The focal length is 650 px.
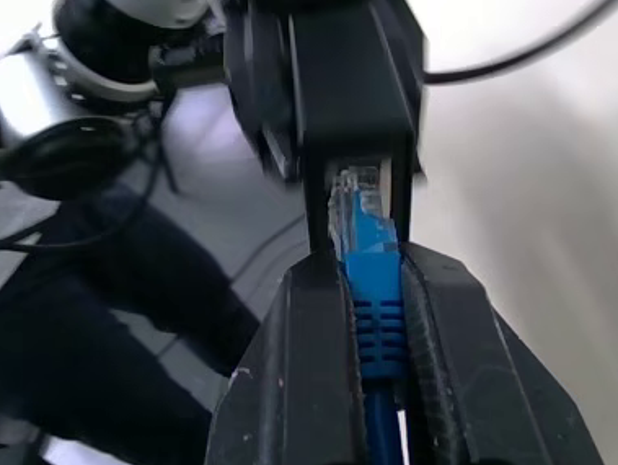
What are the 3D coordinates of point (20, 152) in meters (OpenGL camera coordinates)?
(-0.134, 0.037, -0.296)

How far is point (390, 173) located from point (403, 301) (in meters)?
0.036

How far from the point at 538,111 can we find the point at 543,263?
0.087 m

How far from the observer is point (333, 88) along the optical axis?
4.63 inches

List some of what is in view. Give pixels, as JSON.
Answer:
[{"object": "cable", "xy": [372, 289]}]

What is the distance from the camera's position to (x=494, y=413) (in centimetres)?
6.3

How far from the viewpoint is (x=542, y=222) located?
10.52 inches

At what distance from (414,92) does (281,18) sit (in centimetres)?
4.3

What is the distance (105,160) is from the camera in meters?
0.311

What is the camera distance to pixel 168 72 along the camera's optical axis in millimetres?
182

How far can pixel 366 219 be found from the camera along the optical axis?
0.099 meters

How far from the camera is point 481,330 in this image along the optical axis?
7.2 centimetres

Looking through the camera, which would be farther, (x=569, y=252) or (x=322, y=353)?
(x=569, y=252)

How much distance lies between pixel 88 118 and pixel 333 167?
224 millimetres

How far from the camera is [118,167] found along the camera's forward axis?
12.53 inches

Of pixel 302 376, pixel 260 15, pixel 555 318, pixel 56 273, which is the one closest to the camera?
pixel 302 376

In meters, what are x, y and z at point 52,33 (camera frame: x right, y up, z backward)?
(-0.121, 0.094, -0.297)
